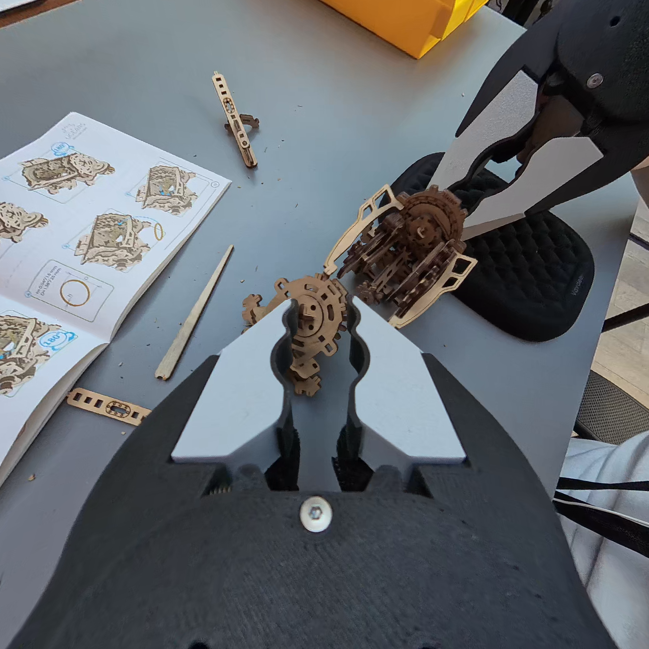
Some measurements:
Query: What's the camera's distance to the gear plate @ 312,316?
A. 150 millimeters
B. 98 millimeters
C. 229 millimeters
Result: A. 150 millimeters
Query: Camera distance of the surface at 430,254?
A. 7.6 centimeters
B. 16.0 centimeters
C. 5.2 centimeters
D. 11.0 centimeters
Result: B. 16.0 centimeters
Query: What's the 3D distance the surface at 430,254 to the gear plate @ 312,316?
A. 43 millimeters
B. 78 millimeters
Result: B. 78 millimeters
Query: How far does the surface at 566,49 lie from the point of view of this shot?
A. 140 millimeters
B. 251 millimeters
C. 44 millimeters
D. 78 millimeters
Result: A. 140 millimeters
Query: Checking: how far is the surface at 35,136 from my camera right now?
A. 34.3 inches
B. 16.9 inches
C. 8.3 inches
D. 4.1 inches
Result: C. 8.3 inches
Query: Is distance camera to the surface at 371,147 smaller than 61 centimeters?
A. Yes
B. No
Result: A. Yes
